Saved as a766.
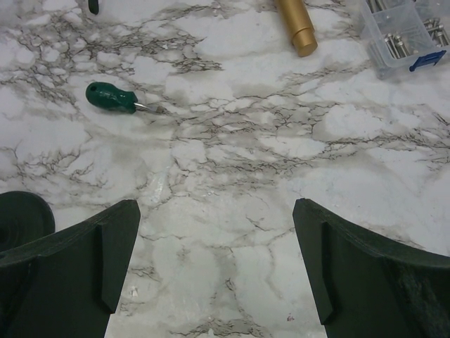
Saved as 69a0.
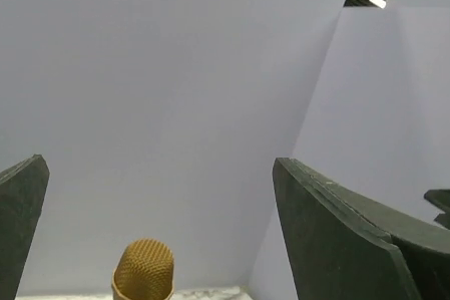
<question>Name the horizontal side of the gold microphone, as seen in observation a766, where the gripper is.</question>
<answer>left</answer>
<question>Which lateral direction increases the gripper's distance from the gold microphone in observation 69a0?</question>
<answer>right</answer>
